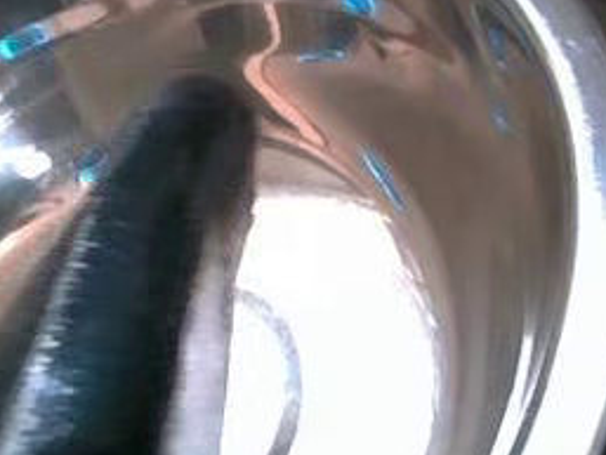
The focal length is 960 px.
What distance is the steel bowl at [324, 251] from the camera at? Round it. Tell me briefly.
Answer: Maybe 15 cm.
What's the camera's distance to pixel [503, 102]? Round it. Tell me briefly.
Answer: 11 cm.
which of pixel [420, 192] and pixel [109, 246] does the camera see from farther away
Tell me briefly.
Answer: I think pixel [420, 192].
